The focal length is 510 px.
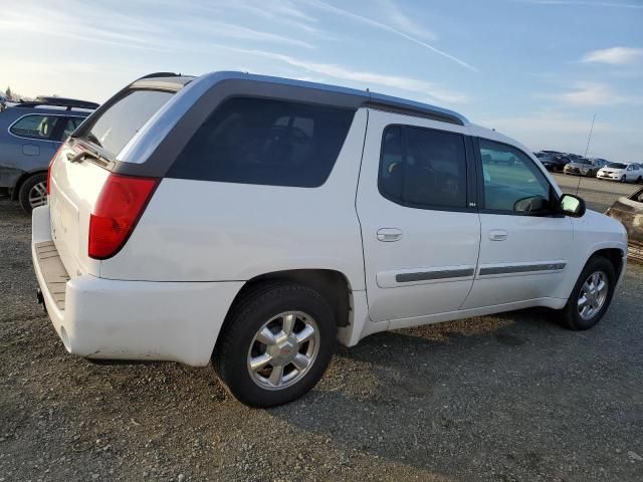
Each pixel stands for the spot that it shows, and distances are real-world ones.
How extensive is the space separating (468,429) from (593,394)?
1244 millimetres

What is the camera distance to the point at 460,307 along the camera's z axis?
380 cm

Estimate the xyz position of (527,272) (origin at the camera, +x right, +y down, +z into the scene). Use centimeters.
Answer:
(165, 25, 409)

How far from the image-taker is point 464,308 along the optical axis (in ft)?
12.6

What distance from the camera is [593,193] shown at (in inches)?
939

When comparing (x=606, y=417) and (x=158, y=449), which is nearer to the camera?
(x=158, y=449)

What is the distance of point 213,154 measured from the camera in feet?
8.28

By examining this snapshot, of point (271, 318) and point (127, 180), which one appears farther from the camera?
point (271, 318)

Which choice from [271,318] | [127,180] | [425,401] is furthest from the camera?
[425,401]

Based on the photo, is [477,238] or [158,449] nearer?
[158,449]

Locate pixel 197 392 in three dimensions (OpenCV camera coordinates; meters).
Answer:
(-0.74, 0.91, 3.07)

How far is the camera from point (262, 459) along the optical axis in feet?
8.40

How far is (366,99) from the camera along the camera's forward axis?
3.09 m

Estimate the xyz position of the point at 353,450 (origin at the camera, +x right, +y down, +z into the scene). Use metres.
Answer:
(0.17, 1.11, 2.71)

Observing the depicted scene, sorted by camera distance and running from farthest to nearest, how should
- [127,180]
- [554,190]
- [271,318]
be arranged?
[554,190]
[271,318]
[127,180]

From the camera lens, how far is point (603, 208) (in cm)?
1720

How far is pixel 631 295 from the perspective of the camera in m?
6.50

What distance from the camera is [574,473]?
274 cm

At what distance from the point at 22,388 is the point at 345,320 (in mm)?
1889

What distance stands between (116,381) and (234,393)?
2.69 feet

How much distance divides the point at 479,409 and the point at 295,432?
1.25m

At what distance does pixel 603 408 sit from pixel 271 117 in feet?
9.59

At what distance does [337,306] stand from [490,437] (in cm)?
117
